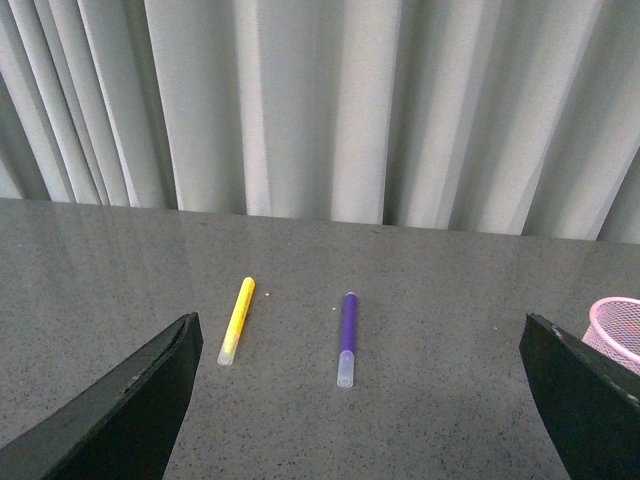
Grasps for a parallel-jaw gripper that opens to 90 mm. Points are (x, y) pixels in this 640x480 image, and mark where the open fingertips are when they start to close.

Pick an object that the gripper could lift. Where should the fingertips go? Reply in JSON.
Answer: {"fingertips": [[226, 314], [255, 316]]}

